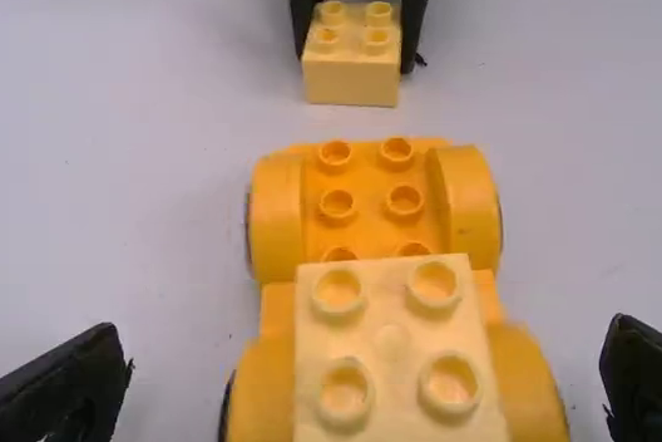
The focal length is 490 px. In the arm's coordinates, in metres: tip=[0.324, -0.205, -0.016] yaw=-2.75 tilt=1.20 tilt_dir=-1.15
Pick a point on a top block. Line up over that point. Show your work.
Top block: at (390, 339)
Spot straight below the gripper: (363, 345)
Error right in the image ≈ 0.005 m
Error up in the image ≈ -0.005 m
Image right, in the arm's axes = (cos(yaw), sin(yaw)) = (cos(-2.75), sin(-2.75)) = (-0.924, -0.382)
Image up, in the arm's axes = (-sin(yaw), cos(yaw)) = (0.382, -0.924)
Move = error right · image right + error up · image up = 0.005 · (-0.924, -0.382) + (-0.005) · (0.382, -0.924) = (-0.007, 0.003) m
New position = tip + move = (0.324, -0.205) + (-0.007, 0.003) = (0.317, -0.202) m
Length of the move = √((-0.007)² + 0.003²) = 0.008 m
Lined up before moving (within 0.02 m)? 0.008 < 0.02, so yes
